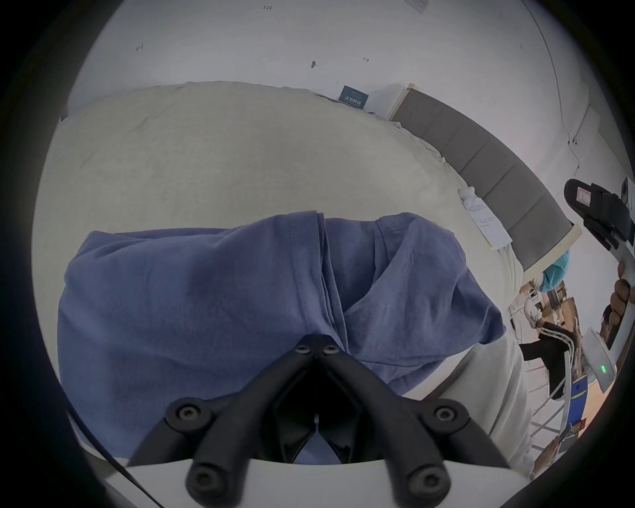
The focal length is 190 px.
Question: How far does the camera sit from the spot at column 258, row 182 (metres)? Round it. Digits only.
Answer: 0.20

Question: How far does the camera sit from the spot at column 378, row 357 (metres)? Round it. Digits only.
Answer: 0.12

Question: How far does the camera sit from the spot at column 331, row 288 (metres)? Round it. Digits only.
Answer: 0.13

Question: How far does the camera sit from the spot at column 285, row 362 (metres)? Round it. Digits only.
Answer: 0.08

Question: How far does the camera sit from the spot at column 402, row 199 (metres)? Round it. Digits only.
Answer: 0.31

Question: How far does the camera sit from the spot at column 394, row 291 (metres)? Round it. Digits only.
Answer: 0.13

